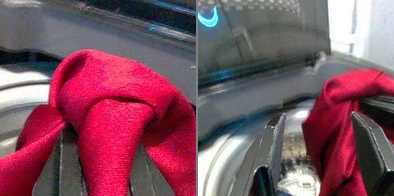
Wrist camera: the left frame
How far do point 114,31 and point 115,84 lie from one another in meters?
0.270

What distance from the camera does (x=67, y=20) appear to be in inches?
14.07

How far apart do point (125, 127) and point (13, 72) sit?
361 mm

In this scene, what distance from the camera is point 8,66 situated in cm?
40.9

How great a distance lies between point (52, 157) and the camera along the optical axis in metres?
0.080

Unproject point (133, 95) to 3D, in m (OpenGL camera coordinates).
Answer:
(0.010, 0.001, -0.082)

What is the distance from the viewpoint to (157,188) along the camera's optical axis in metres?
0.073

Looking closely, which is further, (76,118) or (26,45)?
(26,45)

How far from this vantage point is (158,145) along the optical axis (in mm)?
99

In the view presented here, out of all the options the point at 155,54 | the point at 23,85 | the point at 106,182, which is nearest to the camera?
the point at 106,182

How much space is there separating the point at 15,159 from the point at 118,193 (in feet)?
0.155

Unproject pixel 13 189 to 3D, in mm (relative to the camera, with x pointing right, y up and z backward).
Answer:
(-32, -35, -106)

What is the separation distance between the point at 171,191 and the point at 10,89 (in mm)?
367

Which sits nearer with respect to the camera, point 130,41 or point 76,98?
point 76,98

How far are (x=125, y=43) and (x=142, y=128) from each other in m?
0.276

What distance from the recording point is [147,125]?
0.091 m

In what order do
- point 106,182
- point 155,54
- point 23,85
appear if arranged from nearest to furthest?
point 106,182
point 155,54
point 23,85

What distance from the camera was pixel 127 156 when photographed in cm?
7.3

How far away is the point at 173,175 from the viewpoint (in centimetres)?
10.0

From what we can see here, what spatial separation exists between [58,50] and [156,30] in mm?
133

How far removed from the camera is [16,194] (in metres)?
0.107

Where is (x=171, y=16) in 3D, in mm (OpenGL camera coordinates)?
(81, 91, -328)

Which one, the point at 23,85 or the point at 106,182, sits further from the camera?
the point at 23,85
